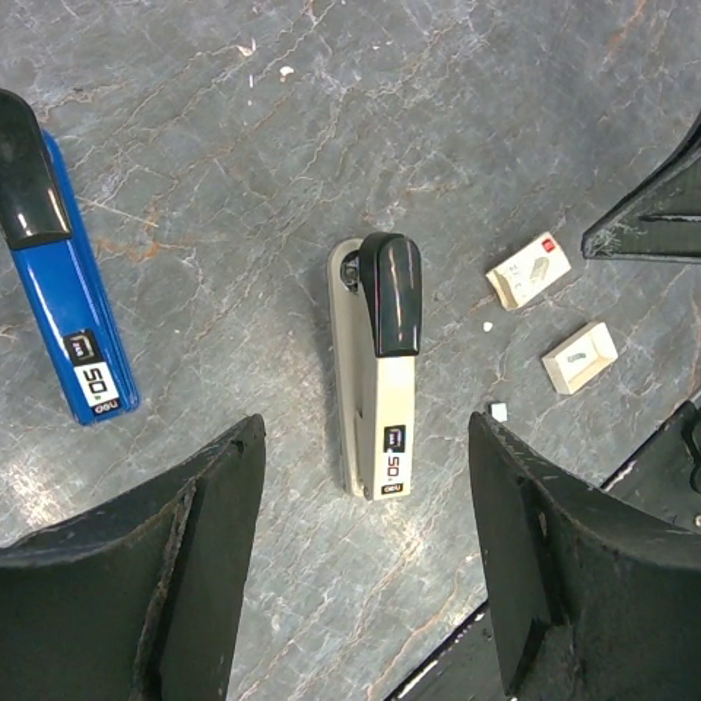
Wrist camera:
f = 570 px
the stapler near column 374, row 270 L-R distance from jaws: Right by 4 mm.
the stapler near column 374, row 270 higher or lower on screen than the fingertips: Higher.
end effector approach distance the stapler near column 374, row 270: 138 mm.
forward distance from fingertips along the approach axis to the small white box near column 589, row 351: 181 mm.
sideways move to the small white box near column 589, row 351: Right by 156 mm.
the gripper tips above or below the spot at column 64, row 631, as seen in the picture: Above.
